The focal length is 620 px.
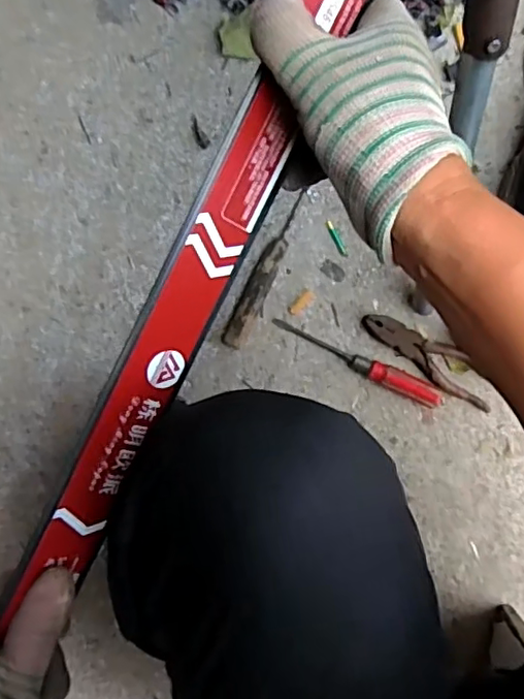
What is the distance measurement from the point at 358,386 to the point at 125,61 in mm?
429

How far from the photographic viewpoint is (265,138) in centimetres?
31.8

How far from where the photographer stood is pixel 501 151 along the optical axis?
2.251 ft

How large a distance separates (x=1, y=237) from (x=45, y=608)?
0.452 meters

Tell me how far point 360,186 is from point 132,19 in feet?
1.609

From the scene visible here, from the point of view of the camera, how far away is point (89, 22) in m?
0.648

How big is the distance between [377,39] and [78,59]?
46.9cm

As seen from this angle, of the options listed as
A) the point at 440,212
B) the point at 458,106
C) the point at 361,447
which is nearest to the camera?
the point at 440,212

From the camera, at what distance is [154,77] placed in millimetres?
664

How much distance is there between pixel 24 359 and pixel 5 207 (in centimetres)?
16.4

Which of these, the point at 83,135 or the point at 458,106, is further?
the point at 83,135

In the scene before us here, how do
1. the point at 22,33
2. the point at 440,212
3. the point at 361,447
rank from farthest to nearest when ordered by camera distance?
the point at 22,33
the point at 361,447
the point at 440,212

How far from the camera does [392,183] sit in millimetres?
273

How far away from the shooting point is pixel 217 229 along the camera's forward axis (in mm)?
321

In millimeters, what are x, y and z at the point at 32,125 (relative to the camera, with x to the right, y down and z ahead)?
(-240, -235, 658)

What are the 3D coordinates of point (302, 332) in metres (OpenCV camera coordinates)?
(0.046, -0.018, 0.693)

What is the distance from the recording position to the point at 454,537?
2.397ft

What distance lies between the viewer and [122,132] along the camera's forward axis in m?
0.666

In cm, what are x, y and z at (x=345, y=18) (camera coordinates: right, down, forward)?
(4.3, -16.9, 31.8)

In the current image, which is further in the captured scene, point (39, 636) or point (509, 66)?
point (509, 66)

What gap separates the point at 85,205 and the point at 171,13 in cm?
21.9

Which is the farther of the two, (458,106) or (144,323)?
(458,106)

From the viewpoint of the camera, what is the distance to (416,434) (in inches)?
28.10
